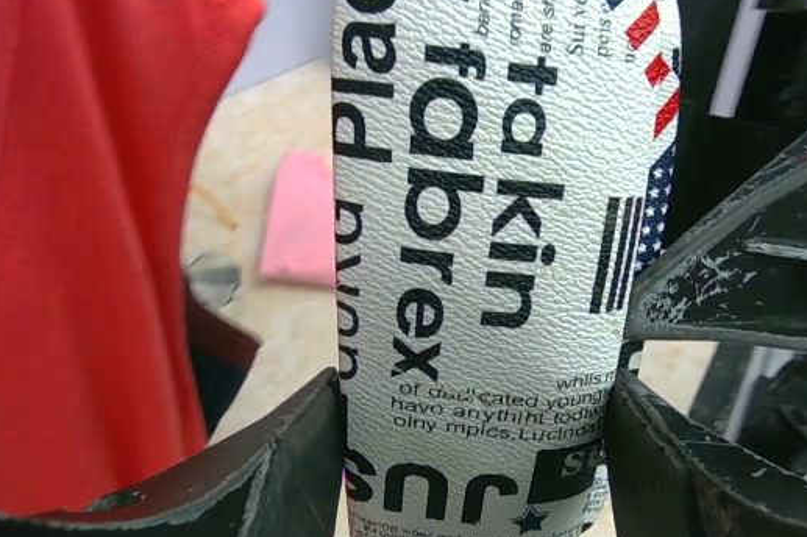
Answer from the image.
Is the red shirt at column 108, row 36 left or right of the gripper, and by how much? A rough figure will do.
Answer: Left by 9 cm.
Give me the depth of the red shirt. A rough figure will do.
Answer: Around 15 cm.
